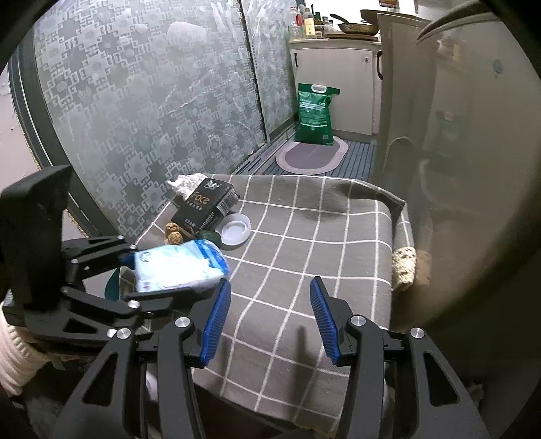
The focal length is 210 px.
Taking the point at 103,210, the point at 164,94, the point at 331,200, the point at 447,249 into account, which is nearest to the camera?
the point at 447,249

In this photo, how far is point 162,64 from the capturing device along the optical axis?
16.94 inches

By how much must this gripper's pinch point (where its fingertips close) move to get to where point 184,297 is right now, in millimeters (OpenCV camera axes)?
(-62, 14, 5)

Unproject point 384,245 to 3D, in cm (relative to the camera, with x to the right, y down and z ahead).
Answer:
(10.7, 1.6, 17.2)

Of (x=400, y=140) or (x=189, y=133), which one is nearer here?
(x=400, y=140)

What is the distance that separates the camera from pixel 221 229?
236 millimetres

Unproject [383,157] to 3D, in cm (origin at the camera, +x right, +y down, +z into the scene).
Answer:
(29.4, -18.1, 45.4)

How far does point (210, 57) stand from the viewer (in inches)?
22.49

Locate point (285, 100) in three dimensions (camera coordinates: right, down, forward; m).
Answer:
(0.105, -0.878, 1.229)

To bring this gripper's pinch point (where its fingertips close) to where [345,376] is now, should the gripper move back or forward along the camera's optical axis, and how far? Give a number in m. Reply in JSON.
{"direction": "back", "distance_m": 0.020}

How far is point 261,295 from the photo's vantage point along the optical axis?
0.556 feet

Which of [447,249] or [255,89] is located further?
[255,89]

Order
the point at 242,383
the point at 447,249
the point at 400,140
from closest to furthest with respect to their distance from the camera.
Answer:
the point at 447,249, the point at 242,383, the point at 400,140

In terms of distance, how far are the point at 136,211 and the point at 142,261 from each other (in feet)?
1.68

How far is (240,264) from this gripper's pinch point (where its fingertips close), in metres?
0.08

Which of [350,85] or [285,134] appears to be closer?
[350,85]

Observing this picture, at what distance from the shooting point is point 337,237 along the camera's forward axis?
20.1 cm

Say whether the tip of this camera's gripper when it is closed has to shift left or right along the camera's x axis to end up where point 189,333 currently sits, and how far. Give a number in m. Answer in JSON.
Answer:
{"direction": "left", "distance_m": 0.032}

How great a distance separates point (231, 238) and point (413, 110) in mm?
427

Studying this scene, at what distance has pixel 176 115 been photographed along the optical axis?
1.865 ft

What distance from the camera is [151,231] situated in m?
0.22

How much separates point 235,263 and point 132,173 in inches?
20.28

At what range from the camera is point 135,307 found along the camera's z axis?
0.340ft

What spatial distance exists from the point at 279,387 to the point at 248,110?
102.9 centimetres

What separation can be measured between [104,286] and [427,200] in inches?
28.62

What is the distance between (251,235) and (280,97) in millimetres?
1271

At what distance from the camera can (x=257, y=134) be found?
3.350 ft
